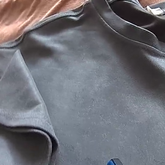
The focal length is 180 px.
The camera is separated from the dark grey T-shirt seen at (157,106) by 176 mm.
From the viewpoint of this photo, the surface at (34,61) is 251 mm away.
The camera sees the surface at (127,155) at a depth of 154 mm.
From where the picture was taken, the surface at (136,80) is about 195 mm away.
